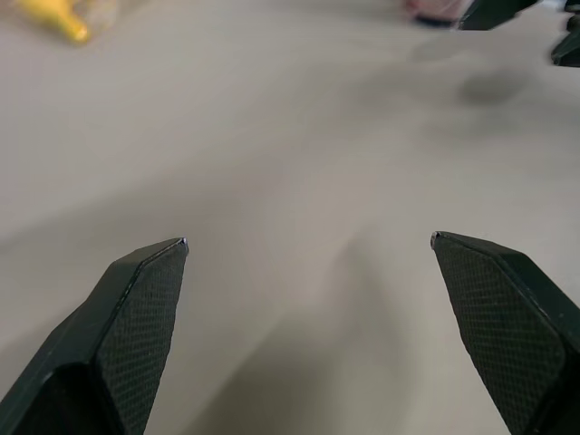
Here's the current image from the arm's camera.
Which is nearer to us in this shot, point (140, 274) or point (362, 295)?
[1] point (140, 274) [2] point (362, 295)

1

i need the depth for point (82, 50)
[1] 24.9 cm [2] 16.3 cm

1

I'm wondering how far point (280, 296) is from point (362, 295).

3.0 cm

